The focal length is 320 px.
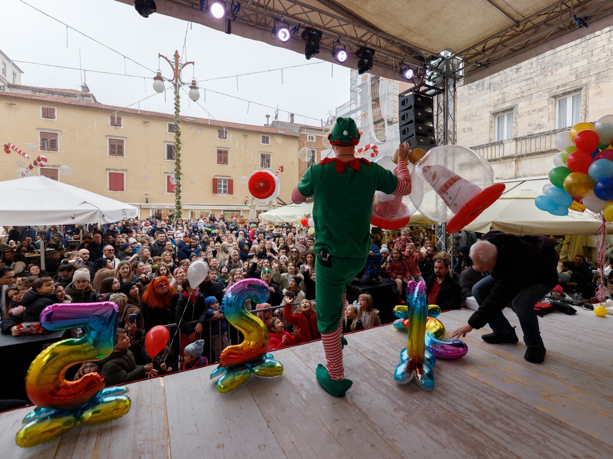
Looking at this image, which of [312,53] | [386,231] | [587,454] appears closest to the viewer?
[587,454]

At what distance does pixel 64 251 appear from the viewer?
7946 mm

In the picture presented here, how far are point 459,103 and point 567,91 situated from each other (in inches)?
164

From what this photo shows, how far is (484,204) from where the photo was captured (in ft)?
6.91

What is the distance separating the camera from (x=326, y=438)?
5.86 ft

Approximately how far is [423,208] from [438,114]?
449 cm

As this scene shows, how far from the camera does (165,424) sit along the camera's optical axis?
1.93m

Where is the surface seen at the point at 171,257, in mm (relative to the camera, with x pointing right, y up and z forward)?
(-2787, -597, 6867)

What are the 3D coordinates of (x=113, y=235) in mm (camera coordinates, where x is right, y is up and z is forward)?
(-5708, -192, 9884)

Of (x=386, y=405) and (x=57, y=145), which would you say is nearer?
(x=386, y=405)

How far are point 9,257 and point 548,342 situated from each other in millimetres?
8543

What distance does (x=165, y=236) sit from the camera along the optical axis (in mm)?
8598

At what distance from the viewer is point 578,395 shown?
211 cm

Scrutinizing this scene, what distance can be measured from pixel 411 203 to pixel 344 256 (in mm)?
904

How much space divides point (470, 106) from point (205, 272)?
48.5ft

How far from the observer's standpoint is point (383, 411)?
202 cm

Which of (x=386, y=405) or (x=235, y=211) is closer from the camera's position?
(x=386, y=405)

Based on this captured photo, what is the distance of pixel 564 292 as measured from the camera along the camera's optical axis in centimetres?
562

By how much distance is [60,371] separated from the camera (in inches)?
72.5

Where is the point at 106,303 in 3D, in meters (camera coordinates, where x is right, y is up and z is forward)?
(-1.17, -0.44, 1.94)

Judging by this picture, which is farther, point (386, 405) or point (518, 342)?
point (518, 342)

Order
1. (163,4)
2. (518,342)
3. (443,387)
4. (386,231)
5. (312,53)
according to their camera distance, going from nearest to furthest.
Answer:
(443,387)
(518,342)
(163,4)
(312,53)
(386,231)

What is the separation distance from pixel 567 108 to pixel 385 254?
383 inches
